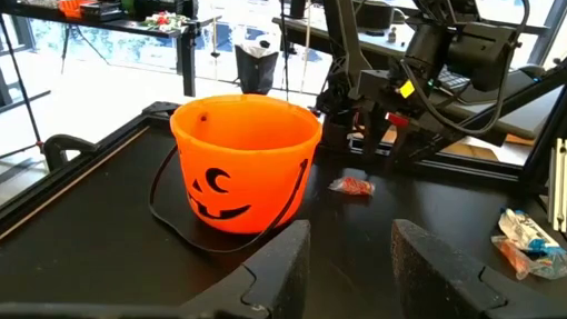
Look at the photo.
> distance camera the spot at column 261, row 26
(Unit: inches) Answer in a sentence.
The distance from the camera to the spot at column 261, row 26 comes out to 136.5 inches.
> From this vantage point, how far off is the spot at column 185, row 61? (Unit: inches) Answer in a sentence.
The z-distance from the camera to the spot at column 185, row 61 is 88.3 inches.
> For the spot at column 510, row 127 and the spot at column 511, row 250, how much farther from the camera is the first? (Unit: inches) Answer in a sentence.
Along the optical axis, the spot at column 510, row 127 lies beyond the spot at column 511, row 250 by 11.0 inches.
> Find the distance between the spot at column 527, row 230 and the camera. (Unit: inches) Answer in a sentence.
Seen from the camera, the spot at column 527, row 230 lies at a depth of 18.9 inches.
